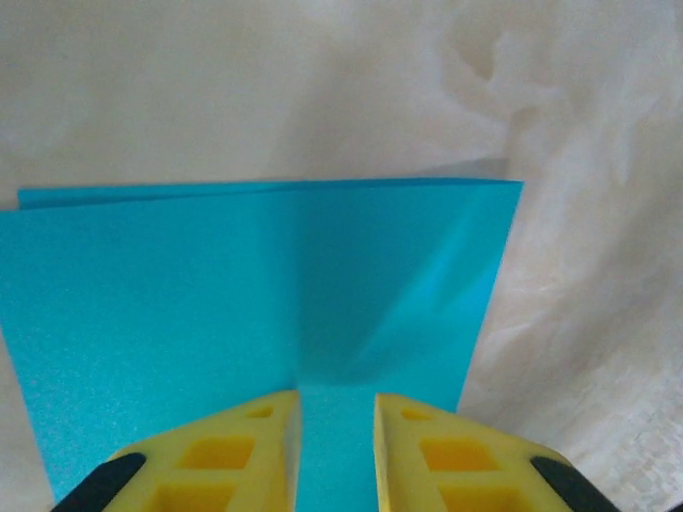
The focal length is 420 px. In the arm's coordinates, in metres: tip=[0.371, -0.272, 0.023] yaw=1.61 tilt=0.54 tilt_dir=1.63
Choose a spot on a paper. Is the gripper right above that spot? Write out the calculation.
Paper: pixel (215, 289)
Where the gripper would land: (324, 395)
Gap right in the picture ≈ -0.022 m
Gap up in the picture ≈ 0.034 m
Picture right, in the arm's axes = (cos(yaw), sin(yaw)) = (cos(1.61), sin(1.61)) = (-0.039, 0.999)
Picture up, in the arm's axes = (-sin(yaw), cos(yaw)) = (-0.999, -0.039)
Move = gap right · picture right + gap up · picture up = -0.022 · (-0.039, 0.999) + 0.034 · (-0.999, -0.039) = (-0.033, -0.023) m
New position = tip + move = (0.371, -0.272) + (-0.033, -0.023) = (0.338, -0.295) m
Length of the move = √((-0.033)² + (-0.023)²) = 0.040 m
Lined up (within 0.02 m)? 0.040 ≥ 0.02, so no
